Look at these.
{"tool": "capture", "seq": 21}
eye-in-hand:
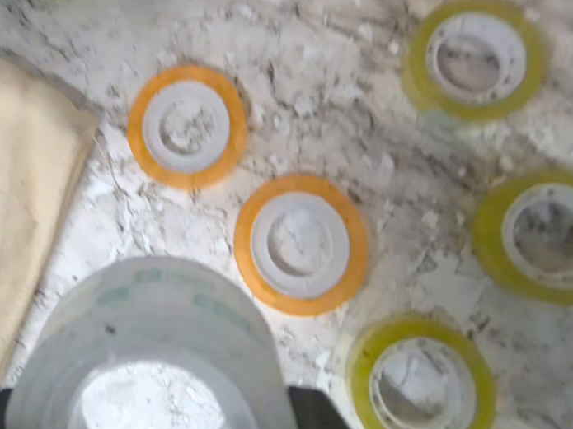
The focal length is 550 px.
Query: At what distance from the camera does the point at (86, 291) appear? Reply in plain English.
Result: Its depth is about 9.0 cm.
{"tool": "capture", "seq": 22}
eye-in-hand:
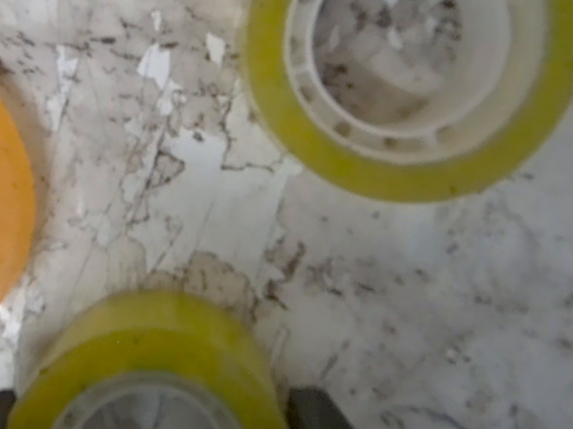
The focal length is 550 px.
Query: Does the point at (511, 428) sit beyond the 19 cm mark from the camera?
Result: No.
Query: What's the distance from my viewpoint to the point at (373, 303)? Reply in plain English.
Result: 10.9 cm.
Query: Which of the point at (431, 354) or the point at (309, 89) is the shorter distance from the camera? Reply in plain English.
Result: The point at (309, 89) is the nearer one.
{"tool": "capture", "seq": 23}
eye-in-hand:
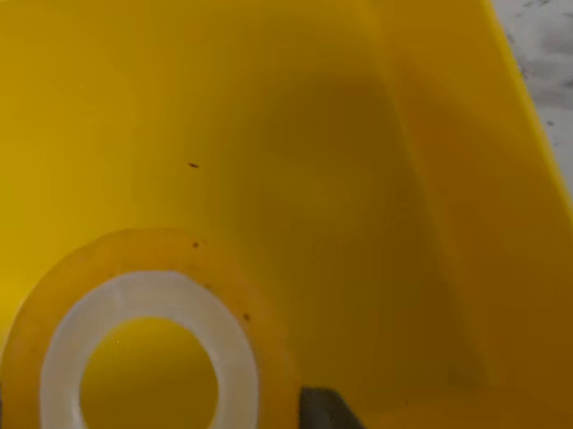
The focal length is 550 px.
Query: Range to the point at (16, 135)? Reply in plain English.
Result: I'd estimate 16.3 cm.
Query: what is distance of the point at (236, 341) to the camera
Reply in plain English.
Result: It's roughly 9.4 cm from the lens.
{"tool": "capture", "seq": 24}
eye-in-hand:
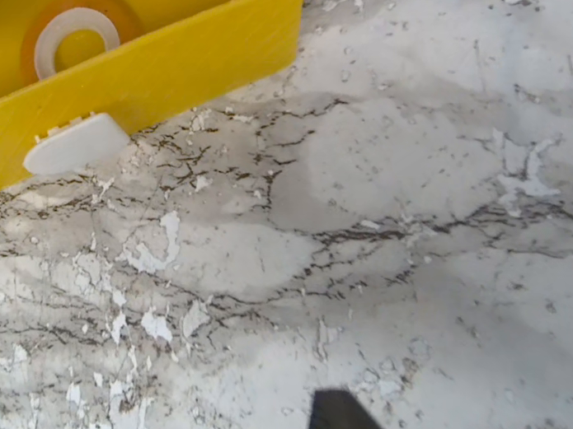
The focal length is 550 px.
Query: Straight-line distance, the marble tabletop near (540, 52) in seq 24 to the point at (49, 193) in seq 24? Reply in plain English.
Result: I get 19.8 cm.
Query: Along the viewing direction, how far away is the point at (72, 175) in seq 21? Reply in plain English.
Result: 23.7 cm from the camera.
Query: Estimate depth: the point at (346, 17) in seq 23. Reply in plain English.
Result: Around 17.5 cm.
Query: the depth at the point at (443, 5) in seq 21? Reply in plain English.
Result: It's roughly 24.2 cm from the lens.
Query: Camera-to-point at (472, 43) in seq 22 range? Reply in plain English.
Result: The camera is 9.6 cm from the point at (472, 43) in seq 22.
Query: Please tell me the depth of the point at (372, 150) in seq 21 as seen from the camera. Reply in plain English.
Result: It's about 25.5 cm away.
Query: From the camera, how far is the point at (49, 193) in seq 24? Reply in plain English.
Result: It's about 22.0 cm away.
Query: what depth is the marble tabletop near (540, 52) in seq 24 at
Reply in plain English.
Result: Approximately 23.4 cm.
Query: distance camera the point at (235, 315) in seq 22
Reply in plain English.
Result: Around 10.5 cm.
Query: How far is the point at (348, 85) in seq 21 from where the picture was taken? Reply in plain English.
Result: Approximately 25.6 cm.
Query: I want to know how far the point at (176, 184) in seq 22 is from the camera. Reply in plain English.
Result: I'd estimate 9.8 cm.
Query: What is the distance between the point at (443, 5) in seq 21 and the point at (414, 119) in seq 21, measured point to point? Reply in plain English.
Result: approx 4.5 cm
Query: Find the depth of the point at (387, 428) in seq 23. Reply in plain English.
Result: Roughly 16.8 cm from the viewpoint.
